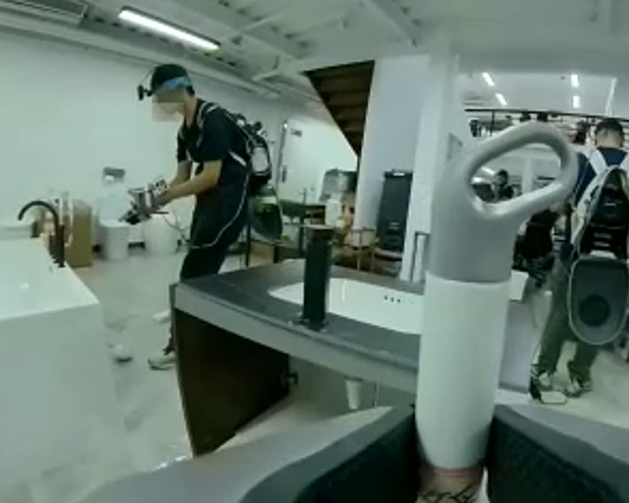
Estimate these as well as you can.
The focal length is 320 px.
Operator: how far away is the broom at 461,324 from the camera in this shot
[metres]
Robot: 0.077 m
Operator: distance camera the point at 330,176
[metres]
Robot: 4.912 m
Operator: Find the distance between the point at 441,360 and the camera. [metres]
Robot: 0.082 m
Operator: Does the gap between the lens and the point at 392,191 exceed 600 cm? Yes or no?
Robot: No
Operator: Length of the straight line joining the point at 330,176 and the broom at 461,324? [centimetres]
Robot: 497.1 cm
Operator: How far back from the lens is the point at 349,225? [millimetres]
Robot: 3299 mm
